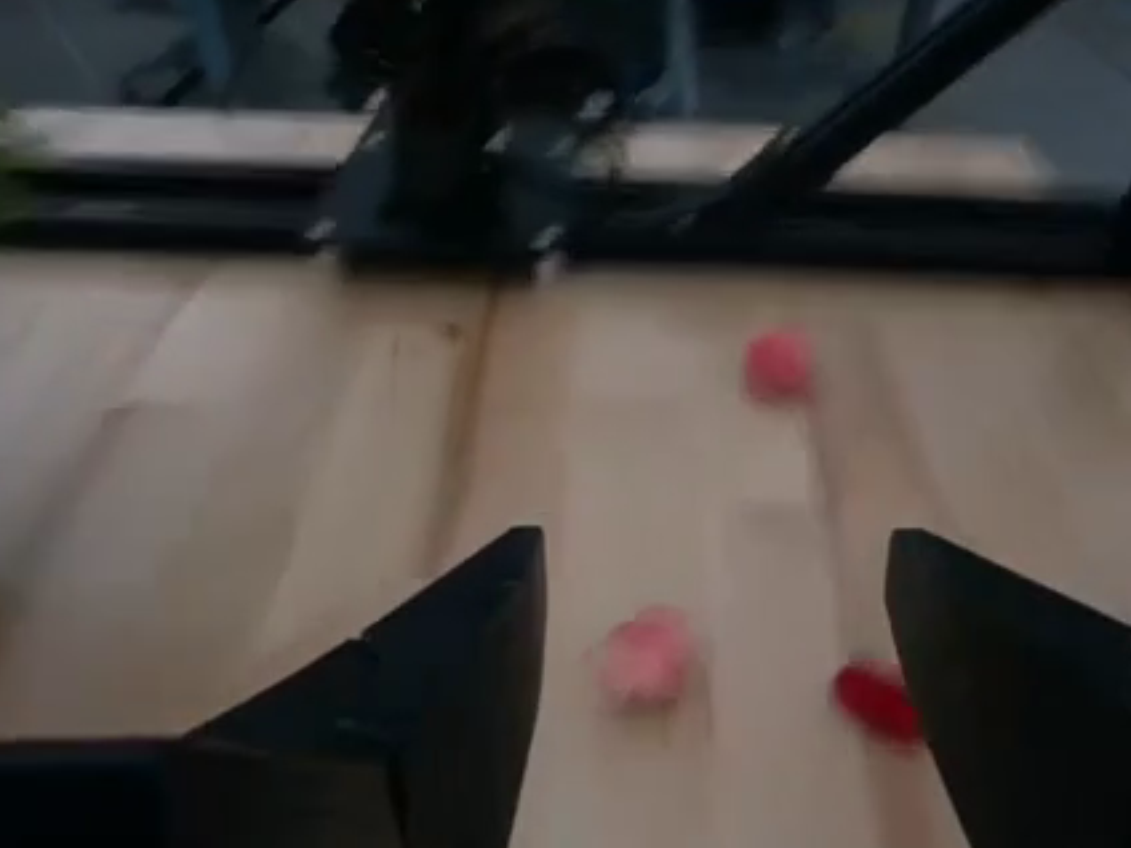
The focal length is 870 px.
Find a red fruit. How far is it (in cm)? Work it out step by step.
Pixel: (868, 689)
Endpoints: (856, 661), (892, 742)
Apparent span = √((892 - 856)² + (742 - 661)²) = 89 px
Real span ≈ 2.5 cm
Depth = focal length × real span / apparent span = 870 × 2.5 / 89 = 24.4 cm
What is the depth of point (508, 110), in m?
0.514
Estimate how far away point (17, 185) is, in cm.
23.3
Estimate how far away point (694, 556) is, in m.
0.305
